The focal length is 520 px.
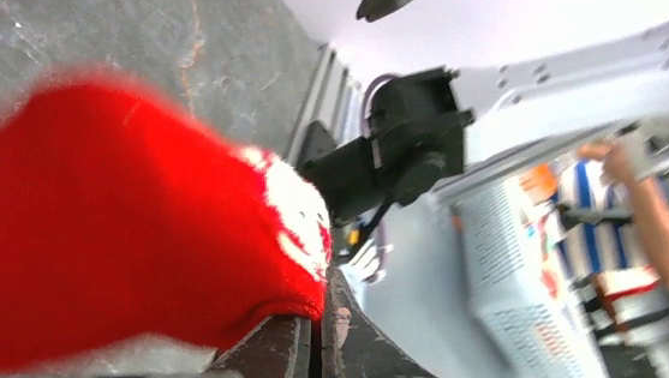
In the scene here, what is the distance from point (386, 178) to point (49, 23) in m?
0.257

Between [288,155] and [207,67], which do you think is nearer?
[207,67]

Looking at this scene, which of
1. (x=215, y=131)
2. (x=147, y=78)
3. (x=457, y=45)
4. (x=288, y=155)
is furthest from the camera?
(x=457, y=45)

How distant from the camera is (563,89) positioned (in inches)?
15.19

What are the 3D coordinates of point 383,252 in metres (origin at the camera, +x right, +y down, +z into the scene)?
(0.050, 0.066, 0.533)

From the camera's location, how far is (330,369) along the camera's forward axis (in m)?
0.081

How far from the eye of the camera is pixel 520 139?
1.353 ft

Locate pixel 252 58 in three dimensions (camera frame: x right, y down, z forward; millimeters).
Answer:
(-79, -126, 508)

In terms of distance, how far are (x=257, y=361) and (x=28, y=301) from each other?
0.250ft

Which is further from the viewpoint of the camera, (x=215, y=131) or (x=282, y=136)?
(x=282, y=136)

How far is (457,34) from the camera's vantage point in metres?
0.703

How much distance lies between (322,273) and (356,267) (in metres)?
0.351

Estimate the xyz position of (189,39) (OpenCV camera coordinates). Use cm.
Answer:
(-11.8, -12.1, 42.2)

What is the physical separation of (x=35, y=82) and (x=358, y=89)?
1.696 feet

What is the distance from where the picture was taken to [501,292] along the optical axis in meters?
0.685

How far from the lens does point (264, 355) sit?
85 millimetres

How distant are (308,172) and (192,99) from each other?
12.2 cm

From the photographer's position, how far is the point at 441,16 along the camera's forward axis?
27.22 inches

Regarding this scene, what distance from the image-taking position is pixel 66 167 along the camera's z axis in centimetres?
13.1

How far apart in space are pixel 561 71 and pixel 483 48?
0.334 metres

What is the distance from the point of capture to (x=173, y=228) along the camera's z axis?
0.124 metres

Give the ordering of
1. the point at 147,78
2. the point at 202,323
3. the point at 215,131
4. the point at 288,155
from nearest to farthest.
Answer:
the point at 202,323 < the point at 147,78 < the point at 215,131 < the point at 288,155

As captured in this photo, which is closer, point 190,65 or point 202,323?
point 202,323
